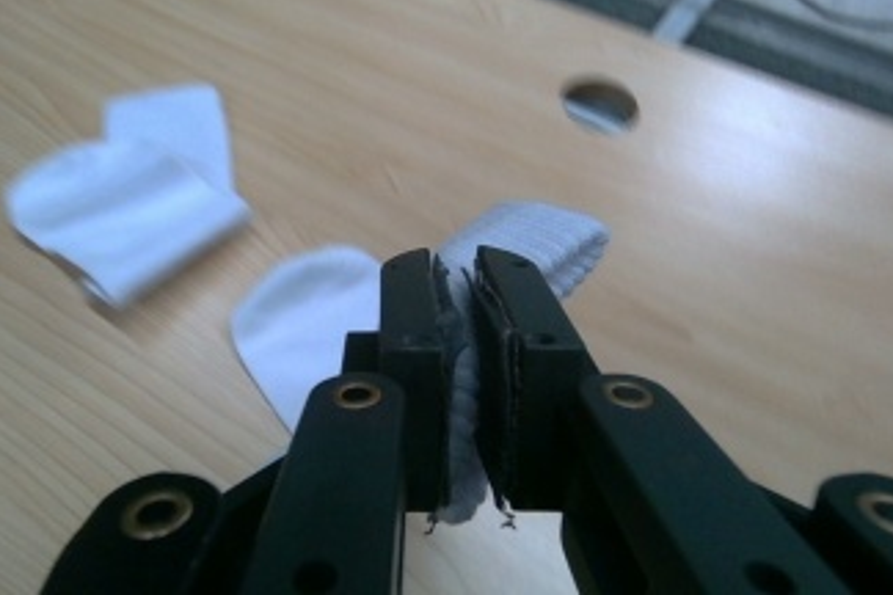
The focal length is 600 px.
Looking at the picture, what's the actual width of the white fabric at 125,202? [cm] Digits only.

11.7

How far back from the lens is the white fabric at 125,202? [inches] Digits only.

12.7

